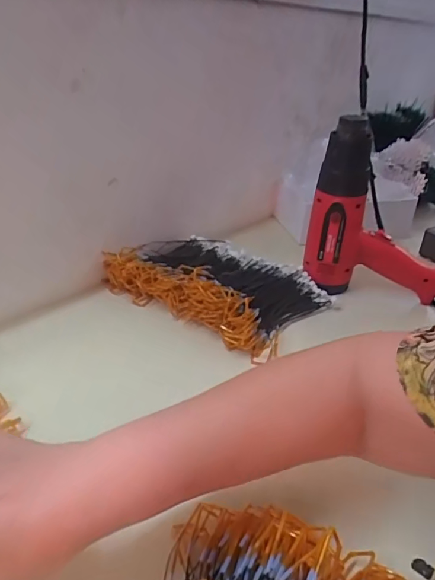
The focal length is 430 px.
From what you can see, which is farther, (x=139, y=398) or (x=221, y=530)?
(x=139, y=398)

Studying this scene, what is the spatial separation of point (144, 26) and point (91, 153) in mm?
176

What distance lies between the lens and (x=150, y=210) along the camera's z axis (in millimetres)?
715

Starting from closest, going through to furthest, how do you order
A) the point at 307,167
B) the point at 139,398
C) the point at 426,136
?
the point at 139,398 → the point at 307,167 → the point at 426,136

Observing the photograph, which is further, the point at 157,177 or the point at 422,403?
the point at 157,177

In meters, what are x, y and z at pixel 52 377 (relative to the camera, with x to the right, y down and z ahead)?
(-0.195, 0.103, 0.509)

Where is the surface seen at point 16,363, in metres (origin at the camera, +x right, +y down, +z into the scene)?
(-0.239, 0.088, 0.511)

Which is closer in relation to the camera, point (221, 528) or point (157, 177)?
point (221, 528)

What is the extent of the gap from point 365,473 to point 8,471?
0.28m

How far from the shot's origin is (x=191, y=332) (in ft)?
1.79

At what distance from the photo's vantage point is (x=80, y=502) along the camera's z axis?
0.803ft

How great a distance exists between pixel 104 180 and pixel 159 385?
0.32 metres

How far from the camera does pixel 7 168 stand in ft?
1.83

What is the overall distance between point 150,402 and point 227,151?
597 millimetres

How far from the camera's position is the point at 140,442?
0.27 m

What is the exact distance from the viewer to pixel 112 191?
2.110 ft

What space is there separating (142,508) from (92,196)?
501 mm

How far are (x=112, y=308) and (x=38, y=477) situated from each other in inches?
13.87

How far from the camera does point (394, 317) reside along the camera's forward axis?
609 millimetres

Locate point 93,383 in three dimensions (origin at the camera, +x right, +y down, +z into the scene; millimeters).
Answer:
(-145, 109, 500)

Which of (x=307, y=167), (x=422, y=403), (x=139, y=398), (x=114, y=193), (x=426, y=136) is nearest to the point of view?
(x=422, y=403)

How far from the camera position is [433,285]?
0.59 meters

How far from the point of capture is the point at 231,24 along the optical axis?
26.52 inches
